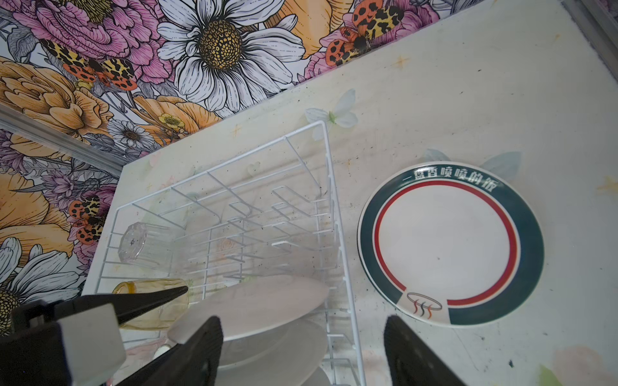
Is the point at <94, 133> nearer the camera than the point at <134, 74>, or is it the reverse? the point at <134, 74>
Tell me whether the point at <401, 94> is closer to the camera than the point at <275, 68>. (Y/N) Y
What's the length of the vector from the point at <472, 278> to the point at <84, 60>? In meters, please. 0.777 m
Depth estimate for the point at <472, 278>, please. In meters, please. 0.232 m
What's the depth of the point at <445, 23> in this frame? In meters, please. 0.366 m
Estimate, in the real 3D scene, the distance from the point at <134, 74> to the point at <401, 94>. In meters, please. 0.571 m
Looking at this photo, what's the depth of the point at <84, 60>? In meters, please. 0.462 m
